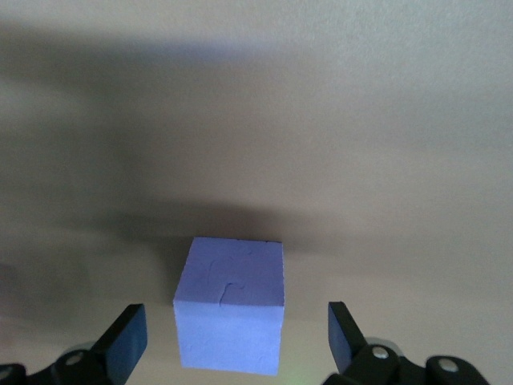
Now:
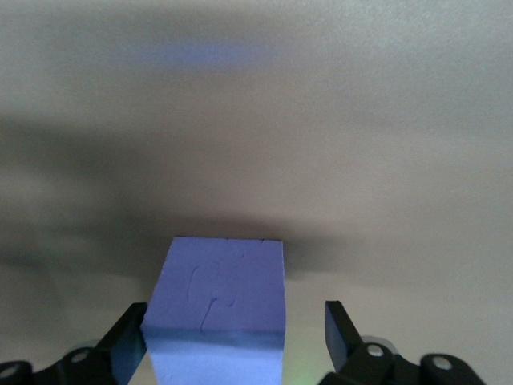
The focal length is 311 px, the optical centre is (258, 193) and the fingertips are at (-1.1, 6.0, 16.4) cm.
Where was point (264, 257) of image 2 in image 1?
[268, 254]
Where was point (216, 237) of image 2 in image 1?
[229, 238]
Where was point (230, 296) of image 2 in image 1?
[242, 282]
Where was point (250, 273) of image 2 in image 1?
[257, 262]
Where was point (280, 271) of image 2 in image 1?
[280, 265]
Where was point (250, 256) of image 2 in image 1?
[257, 253]
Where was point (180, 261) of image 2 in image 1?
[201, 255]
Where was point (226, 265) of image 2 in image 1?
[237, 259]
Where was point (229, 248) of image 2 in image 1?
[240, 246]
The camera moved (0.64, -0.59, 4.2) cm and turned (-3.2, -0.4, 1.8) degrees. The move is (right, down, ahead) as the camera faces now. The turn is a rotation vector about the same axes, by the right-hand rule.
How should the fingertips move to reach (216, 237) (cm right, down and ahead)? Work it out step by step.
Match in image 1: (229, 238)
Lens distortion: small
Corrected for the turn = (229, 238) rotated by (3.2, 0.4, -1.8) degrees = (233, 221)
Shift in x = 233 - 216 = 17 px
Pixels from centre = 233 - 258 = -25 px
Depth = (focal length × move right - pixels from centre × move ahead) / shift = (311 × 0.64 - (-25) × 4.2) / 17 = (199.04 - (-105)) / 17 = 304.04 / 17 = 17.9 cm
Right of the camera = (x - centre x) × depth / focal length = (216 - 258) × 17.9 / 311 = -2.4 cm
Down from the camera = (y - centre y) × depth / focal length = (237 - 193) × 17.9 / 311 = 2.5 cm
From the fingertips = (right, down, depth) - fingertips = (-2.4, 2.5, 17.9) - (-1.1, 6.0, 16.4) = (-1.3, -3.5, 1.5) cm
Would the fingertips close on that exact spot? no
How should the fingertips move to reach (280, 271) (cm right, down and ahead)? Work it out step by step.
Match in image 1: (280, 265)
Lens distortion: small
Corrected for the turn = (280, 265) rotated by (3.2, 0.4, -1.8) degrees = (284, 246)
Shift in y = 246 - 271 = -25 px
Pixels from centre = 246 - 193 = 53 px
Depth = (focal length × move down - pixels from centre × move ahead) / shift = (311 × (-0.59) - 53 × 4.2) / (-25) = (-183.49 - 222.6) / (-25) = -406.09 / (-25) = 16.2 cm
Right of the camera = (x - centre x) × depth / focal length = (280 - 258) × 16.2 / 311 = 1.1 cm
Down from the camera = (y - centre y) × depth / focal length = (271 - 193) × 16.2 / 311 = 4.1 cm
From the fingertips = (right, down, depth) - fingertips = (1.1, 4.1, 16.2) - (-1.1, 6.0, 16.4) = (2.2, -1.9, -0.2) cm
Would the fingertips close on that exact spot? no
